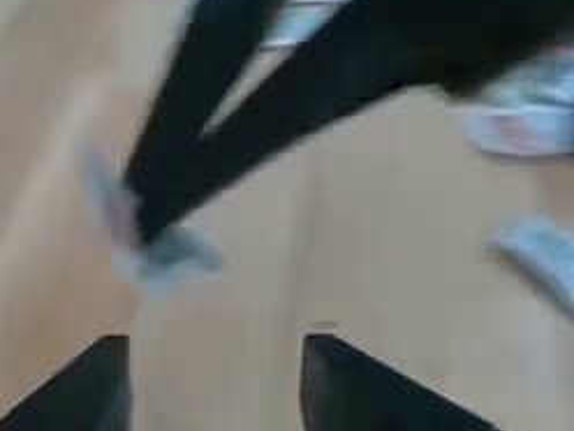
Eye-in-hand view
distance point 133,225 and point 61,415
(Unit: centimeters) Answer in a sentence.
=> A string stretched from point 133,225 to point 61,415 would measure 7.4 cm.
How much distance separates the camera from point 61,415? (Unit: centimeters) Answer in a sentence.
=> Point 61,415 is at a depth of 7.4 cm.
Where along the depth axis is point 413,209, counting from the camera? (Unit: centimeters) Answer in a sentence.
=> Point 413,209 has a depth from the camera of 28.5 cm.
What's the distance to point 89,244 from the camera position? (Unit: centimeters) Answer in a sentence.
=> Point 89,244 has a depth from the camera of 22.3 cm.
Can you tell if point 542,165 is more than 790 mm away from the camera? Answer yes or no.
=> no
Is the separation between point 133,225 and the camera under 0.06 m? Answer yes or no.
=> no
